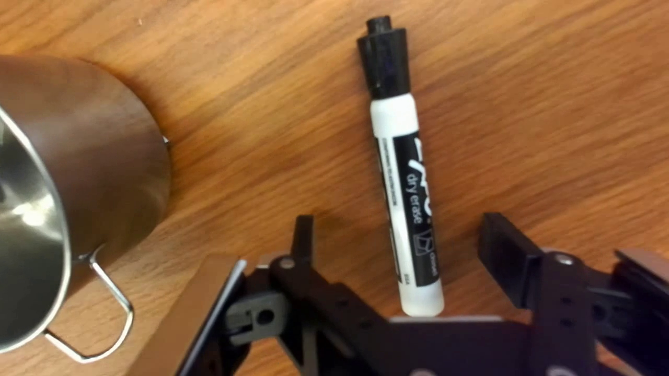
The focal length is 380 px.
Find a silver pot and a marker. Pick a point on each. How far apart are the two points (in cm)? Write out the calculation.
Silver pot: pixel (120, 157), depth: about 13.7 cm
Marker: pixel (404, 193), depth: about 15.1 cm
Difference in the image plane: about 10.5 cm
Depth difference = 15.1 - 13.7 = 1.4 cm
Straight-line distance = sqrt(difference in the image plane^2 + depth difference^2) = sqrt(10.5^2 + 1.4^2) = 10.6 cm
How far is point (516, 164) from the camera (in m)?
0.16
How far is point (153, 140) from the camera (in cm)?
15.9
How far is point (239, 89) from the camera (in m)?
0.16
